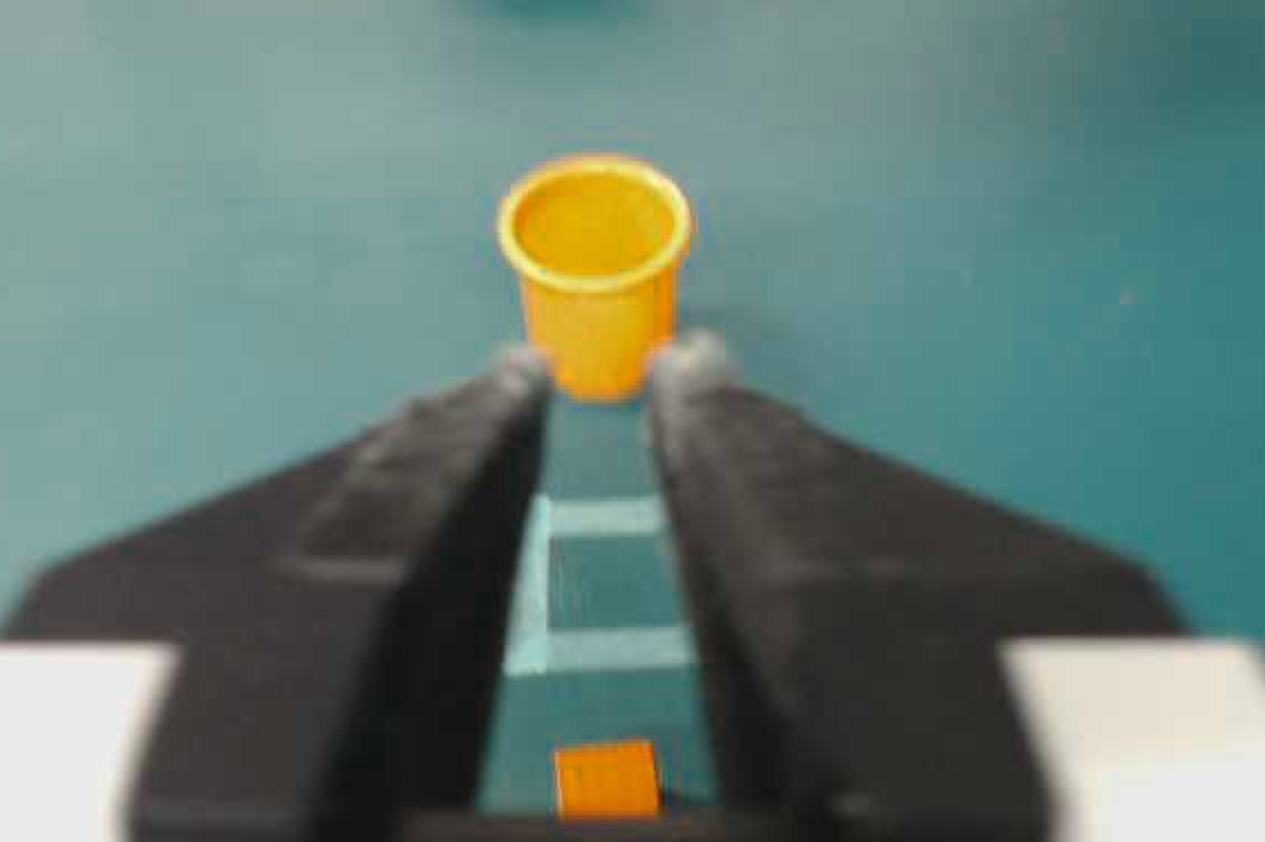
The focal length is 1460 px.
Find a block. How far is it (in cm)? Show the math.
Location: (607, 782)
Edge pixels: (557, 783), (657, 778)
Apparent span = sqrt((657 - 557)**2 + (783 - 778)**2) = 100 px
True span ~ 2.5 cm
Distance from the camera = focal length * true span / apparent span = 1460 * 2.5 / 100 = 36.5 cm
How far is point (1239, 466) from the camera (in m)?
0.45
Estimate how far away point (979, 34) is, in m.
0.61
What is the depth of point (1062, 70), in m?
0.59
